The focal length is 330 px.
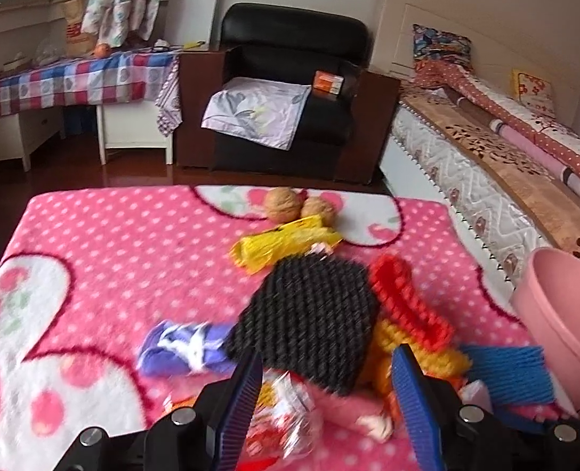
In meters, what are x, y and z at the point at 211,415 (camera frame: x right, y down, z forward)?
(-0.021, 0.045, 0.073)

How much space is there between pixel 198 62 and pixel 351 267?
1.236 metres

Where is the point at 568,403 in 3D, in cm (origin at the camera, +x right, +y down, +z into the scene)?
(23.4, 13.8, 17.5)

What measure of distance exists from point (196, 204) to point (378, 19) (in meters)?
1.837

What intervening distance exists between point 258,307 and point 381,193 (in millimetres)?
1373

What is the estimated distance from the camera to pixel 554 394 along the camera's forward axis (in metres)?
0.185

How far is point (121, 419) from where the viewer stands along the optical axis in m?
0.156

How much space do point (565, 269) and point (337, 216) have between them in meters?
0.337

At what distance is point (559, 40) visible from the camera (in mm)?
1461

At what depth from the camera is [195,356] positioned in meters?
0.185

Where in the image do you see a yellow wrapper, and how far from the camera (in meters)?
[273, 244], 0.273 meters

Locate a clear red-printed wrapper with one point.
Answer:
[278, 421]

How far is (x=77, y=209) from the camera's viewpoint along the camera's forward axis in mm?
299

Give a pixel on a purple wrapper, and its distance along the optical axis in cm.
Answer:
(177, 346), 18.7 cm

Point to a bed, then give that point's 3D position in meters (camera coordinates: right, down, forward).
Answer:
(517, 159), at (0.646, -0.241, 0.768)

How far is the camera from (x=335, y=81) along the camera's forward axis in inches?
59.44

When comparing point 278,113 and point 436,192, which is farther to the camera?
point 278,113

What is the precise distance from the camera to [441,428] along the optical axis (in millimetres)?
62

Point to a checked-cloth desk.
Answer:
(64, 80)

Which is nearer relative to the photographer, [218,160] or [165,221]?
[165,221]

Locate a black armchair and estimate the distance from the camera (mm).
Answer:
(323, 119), 1298 mm

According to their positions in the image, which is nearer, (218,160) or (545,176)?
(545,176)

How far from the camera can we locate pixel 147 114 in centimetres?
129.2
